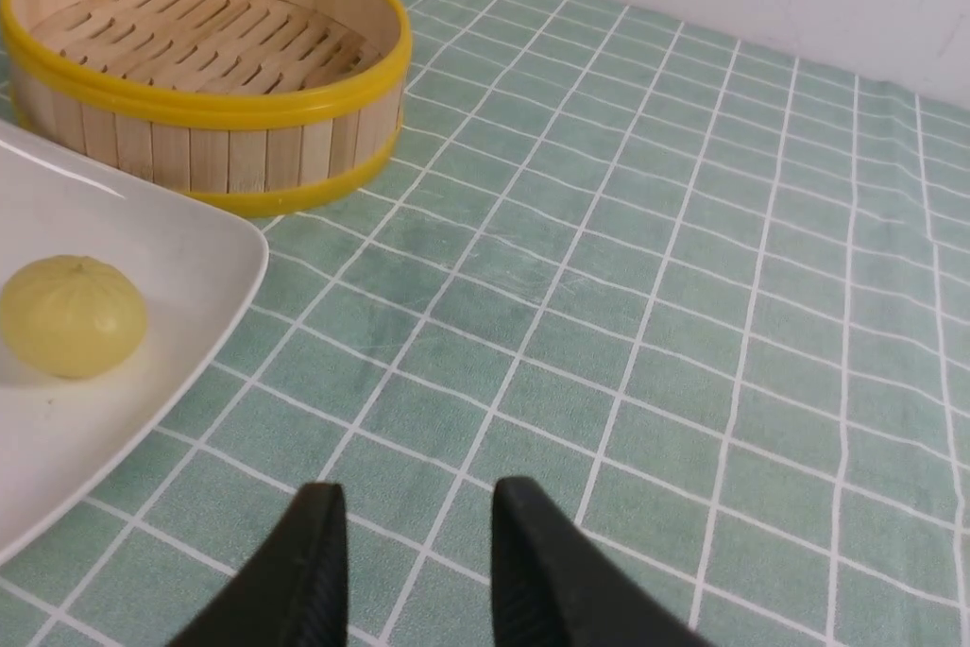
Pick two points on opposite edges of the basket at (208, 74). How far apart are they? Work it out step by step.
Actual span ≈ 20.5 cm
Opposite edges: (10, 91), (402, 91)
Apparent span = 402 - 10 = 392 px
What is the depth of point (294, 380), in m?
0.368
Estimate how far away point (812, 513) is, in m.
0.354
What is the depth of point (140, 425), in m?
0.321
